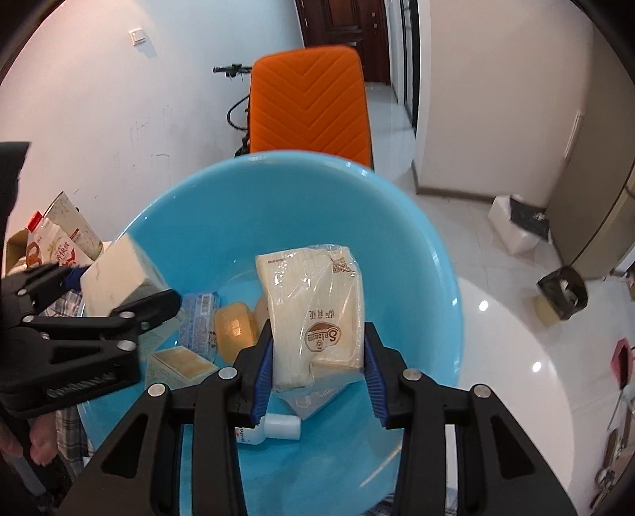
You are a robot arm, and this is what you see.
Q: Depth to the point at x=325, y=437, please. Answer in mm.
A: 144
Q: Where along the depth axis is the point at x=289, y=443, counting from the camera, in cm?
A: 14.9
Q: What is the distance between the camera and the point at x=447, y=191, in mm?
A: 1158
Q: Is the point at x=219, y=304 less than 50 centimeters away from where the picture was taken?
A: yep
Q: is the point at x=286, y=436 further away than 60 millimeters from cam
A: yep
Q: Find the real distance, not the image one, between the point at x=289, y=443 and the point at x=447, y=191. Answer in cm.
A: 136.7
